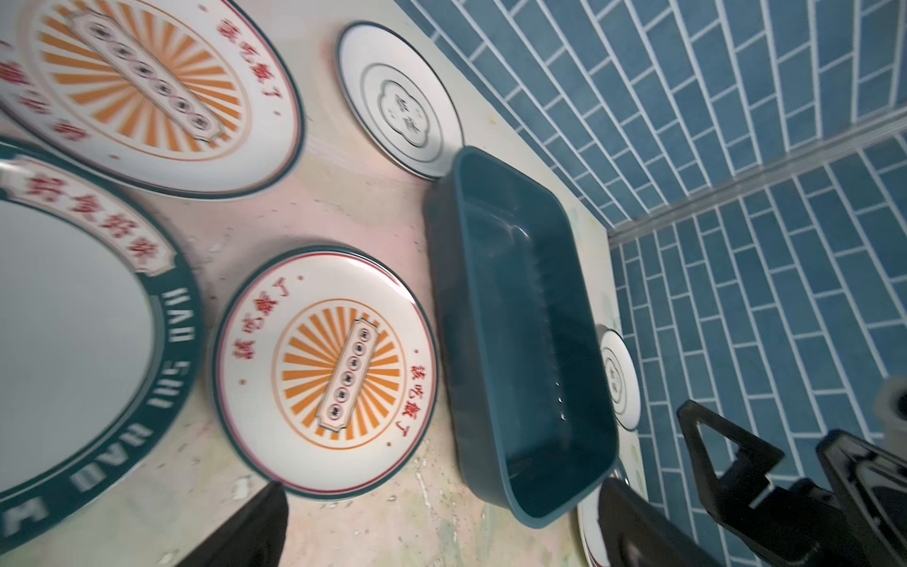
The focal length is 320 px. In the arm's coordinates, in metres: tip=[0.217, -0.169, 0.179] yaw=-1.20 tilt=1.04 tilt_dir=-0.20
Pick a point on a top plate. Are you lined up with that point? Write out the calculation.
Top plate: pixel (152, 89)
Spot straight below the gripper: (267, 462)
Error right in the image: about -0.108 m
Error up in the image: about 0.228 m
Image right, in the arm's axes = (cos(yaw), sin(yaw)) = (cos(-1.20), sin(-1.20)) = (0.362, -0.932)
Image up, in the arm's axes = (-sin(yaw), cos(yaw)) = (0.932, 0.362)
Move = error right * image right + error up * image up = -0.108 * (0.362, -0.932) + 0.228 * (0.932, 0.362) = (0.173, 0.183) m
New position = tip + move = (0.217, -0.169) + (0.173, 0.183) = (0.390, 0.014) m
Distance to move = sqrt(0.173^2 + 0.183^2) = 0.252 m
Lined up (within 0.02 m)? 0.252 >= 0.02, so no
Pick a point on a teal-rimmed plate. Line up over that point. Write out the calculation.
Teal-rimmed plate: pixel (326, 359)
Spot straight below the gripper: (267, 462)
Error right in the image: about 0.033 m
Error up in the image: about 0.069 m
Image right, in the arm's axes = (cos(yaw), sin(yaw)) = (cos(-1.20), sin(-1.20)) = (0.362, -0.932)
Image up, in the arm's axes = (-sin(yaw), cos(yaw)) = (0.932, 0.362)
Move = error right * image right + error up * image up = 0.033 * (0.362, -0.932) + 0.069 * (0.932, 0.362) = (0.076, -0.006) m
New position = tip + move = (0.217, -0.169) + (0.076, -0.006) = (0.293, -0.175) m
Distance to move = sqrt(0.076^2 + (-0.006)^2) = 0.076 m
Already lined up (within 0.02 m)? 0.076 >= 0.02, so no
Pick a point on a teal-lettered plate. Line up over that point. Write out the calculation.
Teal-lettered plate: pixel (102, 329)
Spot straight below the gripper: (267, 462)
Error right in the image: about -0.094 m
Error up in the image: about 0.070 m
Image right, in the arm's axes = (cos(yaw), sin(yaw)) = (cos(-1.20), sin(-1.20)) = (0.362, -0.932)
Image up, in the arm's axes = (-sin(yaw), cos(yaw)) = (0.932, 0.362)
Move = error right * image right + error up * image up = -0.094 * (0.362, -0.932) + 0.070 * (0.932, 0.362) = (0.031, 0.113) m
New position = tip + move = (0.217, -0.169) + (0.031, 0.113) = (0.248, -0.056) m
Distance to move = sqrt(0.031^2 + 0.113^2) = 0.117 m
Already lined up (within 0.02 m)? 0.117 >= 0.02, so no
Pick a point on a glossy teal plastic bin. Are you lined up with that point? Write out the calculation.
Glossy teal plastic bin: pixel (527, 384)
Spot straight below the gripper: (267, 462)
Error right in the image: about 0.306 m
Error up in the image: about 0.070 m
Image right, in the arm's axes = (cos(yaw), sin(yaw)) = (cos(-1.20), sin(-1.20)) = (0.362, -0.932)
Image up, in the arm's axes = (-sin(yaw), cos(yaw)) = (0.932, 0.362)
Move = error right * image right + error up * image up = 0.306 * (0.362, -0.932) + 0.070 * (0.932, 0.362) = (0.176, -0.260) m
New position = tip + move = (0.217, -0.169) + (0.176, -0.260) = (0.393, -0.429) m
Distance to move = sqrt(0.176^2 + (-0.260)^2) = 0.314 m
Lined up (within 0.02 m)? 0.314 >= 0.02, so no
